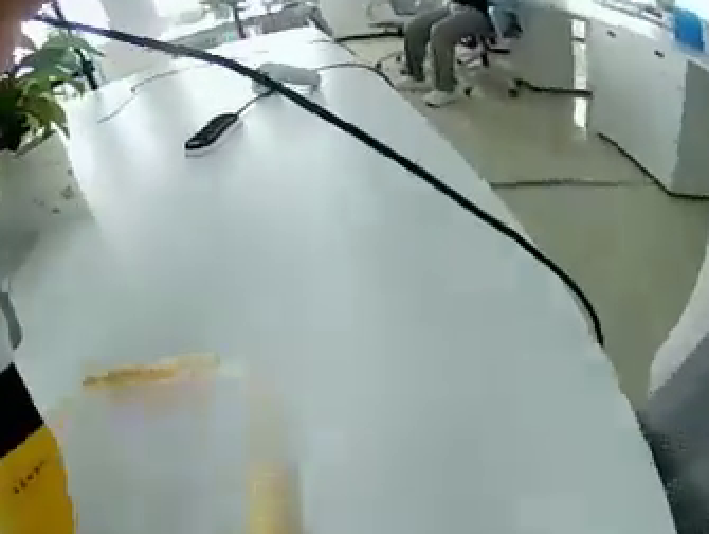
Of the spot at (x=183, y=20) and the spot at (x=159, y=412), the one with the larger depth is the spot at (x=183, y=20).
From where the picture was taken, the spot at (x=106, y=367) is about 0.277 meters away.
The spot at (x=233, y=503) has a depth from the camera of 0.192 meters.
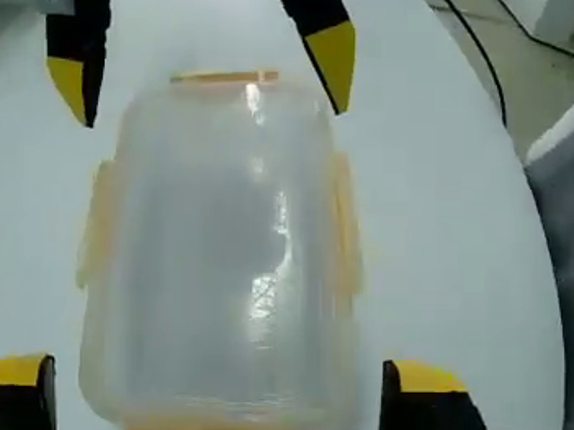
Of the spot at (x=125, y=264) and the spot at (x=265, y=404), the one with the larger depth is the spot at (x=125, y=264).
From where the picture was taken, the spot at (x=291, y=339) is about 0.189 meters away.
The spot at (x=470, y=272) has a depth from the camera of 0.211 meters.
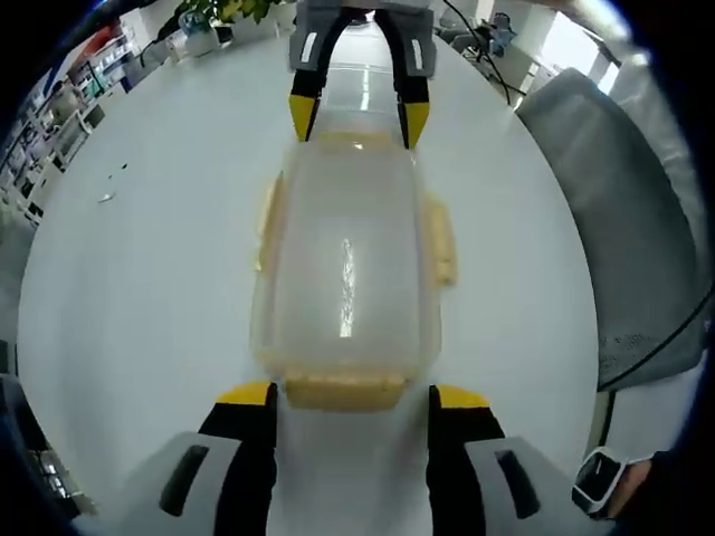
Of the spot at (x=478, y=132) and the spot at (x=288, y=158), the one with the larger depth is the spot at (x=478, y=132).
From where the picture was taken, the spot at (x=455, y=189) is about 0.177 meters away.
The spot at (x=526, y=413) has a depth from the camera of 0.119 meters.
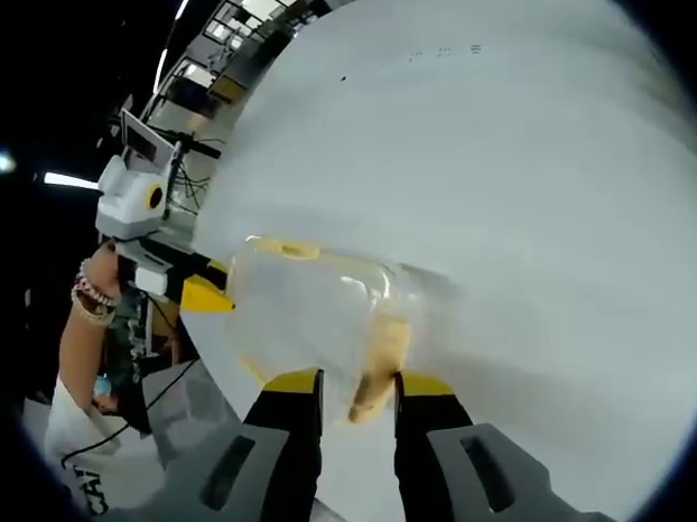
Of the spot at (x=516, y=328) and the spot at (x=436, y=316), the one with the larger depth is the spot at (x=436, y=316).
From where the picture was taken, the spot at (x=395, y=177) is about 0.209 meters away.
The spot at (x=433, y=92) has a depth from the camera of 0.198 meters.
